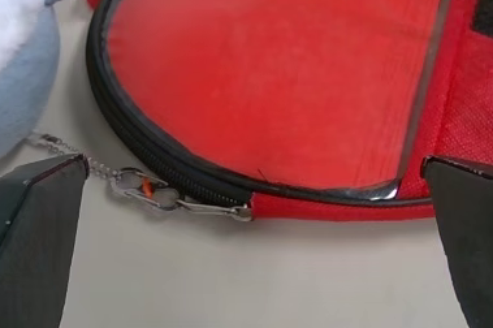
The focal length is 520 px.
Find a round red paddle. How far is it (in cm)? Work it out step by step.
Position in the image: (280, 48)
Endpoints: (114, 10), (418, 84)
Size in the image = sqrt((418 - 114)^2 + (84 - 10)^2) = 313 px
Actual size: about 13.8 cm
Distance from the camera = focal length * actual size / size in the image = 520 * 13.8 / 313 = 22.9 cm
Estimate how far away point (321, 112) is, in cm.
21.4
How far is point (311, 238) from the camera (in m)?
0.194
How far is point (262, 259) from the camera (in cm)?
19.1
